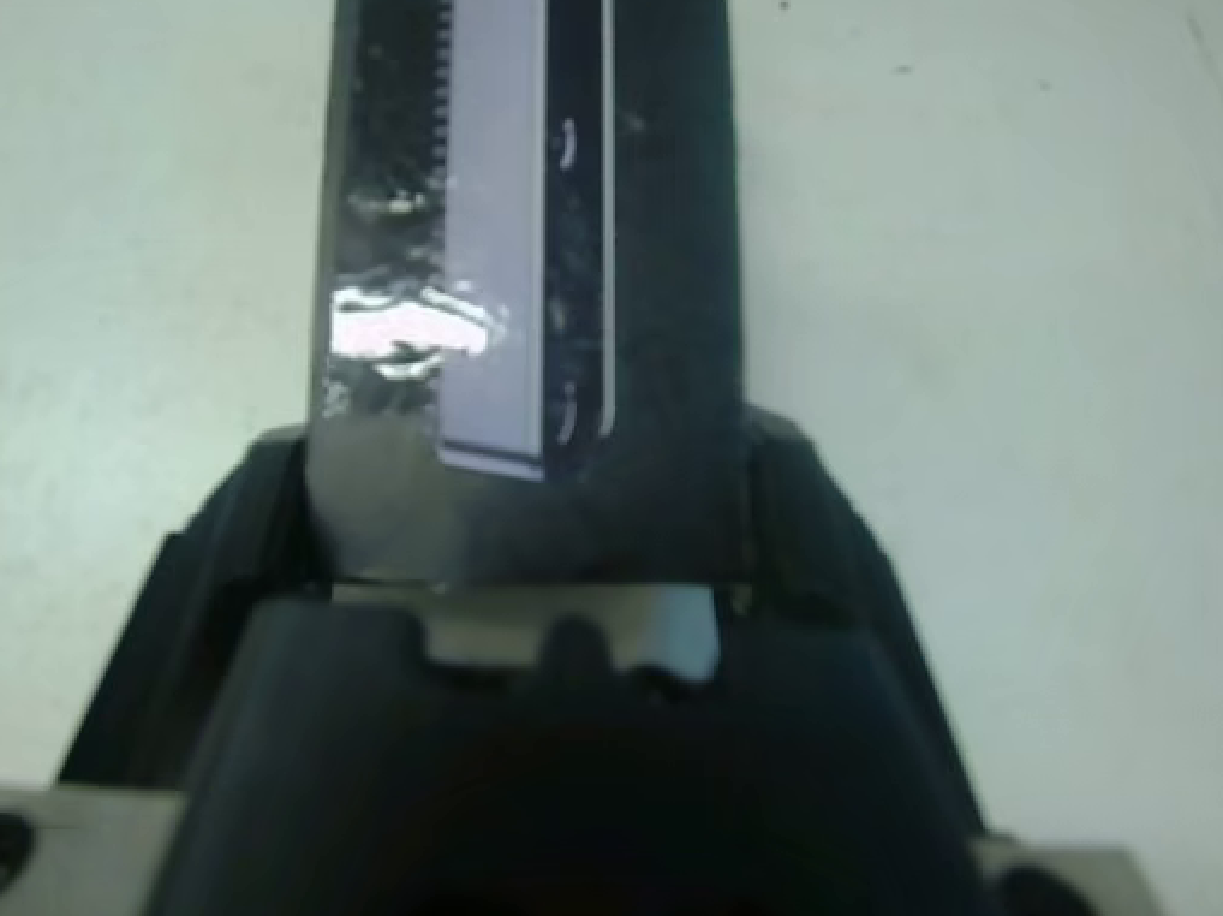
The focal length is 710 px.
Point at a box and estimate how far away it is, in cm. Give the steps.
Location: (525, 409)
Opposite edges: (320, 245), (736, 245)
Span in the image = 736 - 320 = 416 px
Physical span ~ 5.7 cm
Depth = focal length * physical span / span in the image = 710 * 5.7 / 416 = 9.7 cm
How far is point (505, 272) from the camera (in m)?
0.095
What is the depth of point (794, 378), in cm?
13.2
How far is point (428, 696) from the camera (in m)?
0.053
